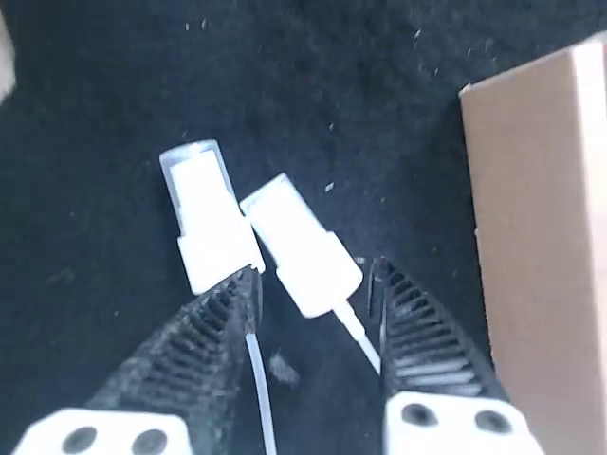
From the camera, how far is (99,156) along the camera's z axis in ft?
0.436

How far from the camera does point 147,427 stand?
0.242 ft

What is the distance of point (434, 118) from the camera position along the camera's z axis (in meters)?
0.151

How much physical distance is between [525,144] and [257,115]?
0.264ft

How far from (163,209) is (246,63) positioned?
0.174 ft

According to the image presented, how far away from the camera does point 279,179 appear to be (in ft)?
0.455

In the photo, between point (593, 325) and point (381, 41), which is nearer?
point (593, 325)

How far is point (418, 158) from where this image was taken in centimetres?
15.2

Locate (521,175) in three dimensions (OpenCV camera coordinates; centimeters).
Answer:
(6.6, -1.4, 12.7)

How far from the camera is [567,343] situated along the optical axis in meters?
0.121

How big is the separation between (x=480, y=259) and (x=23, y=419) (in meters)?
0.165

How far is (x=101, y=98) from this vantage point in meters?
0.131

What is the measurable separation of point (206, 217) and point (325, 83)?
0.194ft

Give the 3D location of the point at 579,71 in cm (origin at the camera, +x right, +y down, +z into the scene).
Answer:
(6.4, -3.5, 9.8)

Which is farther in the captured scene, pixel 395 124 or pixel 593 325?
pixel 395 124

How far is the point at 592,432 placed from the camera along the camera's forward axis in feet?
0.386

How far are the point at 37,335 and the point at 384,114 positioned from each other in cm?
13.3

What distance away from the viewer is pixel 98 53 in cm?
12.9

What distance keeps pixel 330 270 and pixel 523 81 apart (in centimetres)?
7.4

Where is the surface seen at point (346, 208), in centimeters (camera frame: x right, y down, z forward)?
(1.7, -0.6, 14.9)
